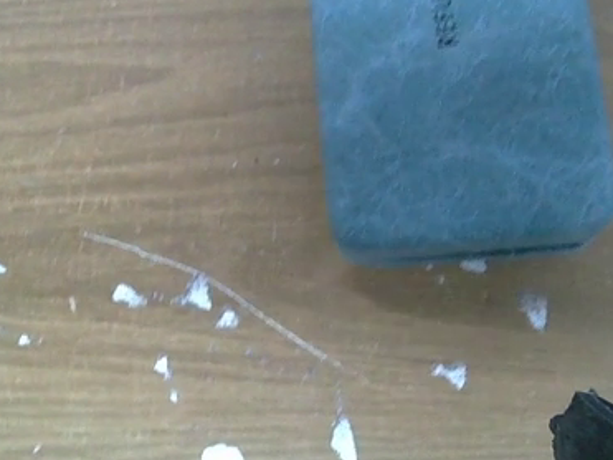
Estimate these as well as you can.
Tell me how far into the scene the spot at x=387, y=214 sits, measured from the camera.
Around 6.1 in.
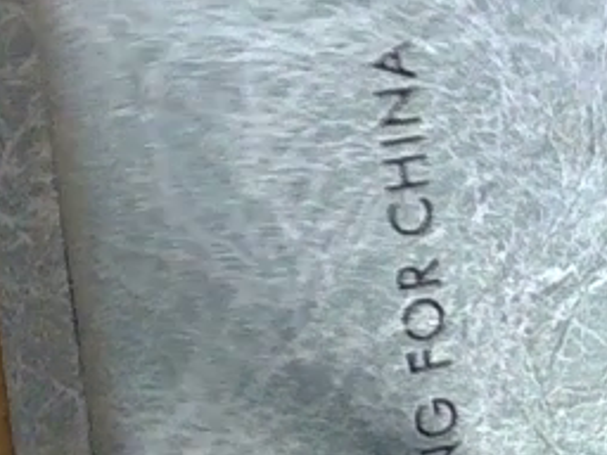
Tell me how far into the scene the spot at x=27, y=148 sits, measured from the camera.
Around 3.9 in.
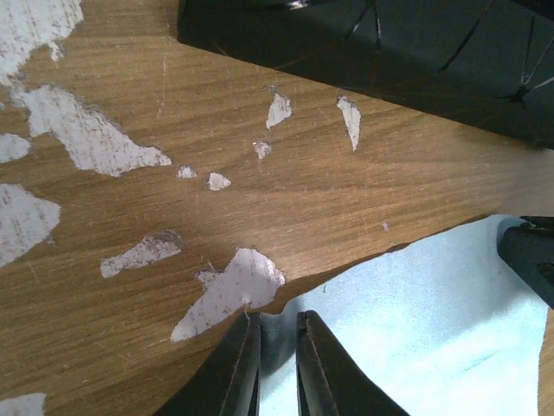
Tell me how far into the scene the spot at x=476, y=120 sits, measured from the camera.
Around 4.4 in.
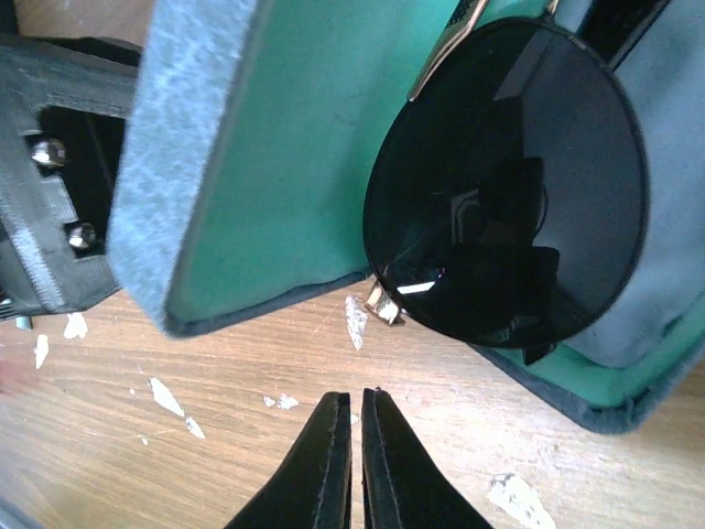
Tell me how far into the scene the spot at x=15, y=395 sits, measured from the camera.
Around 13.7 in.
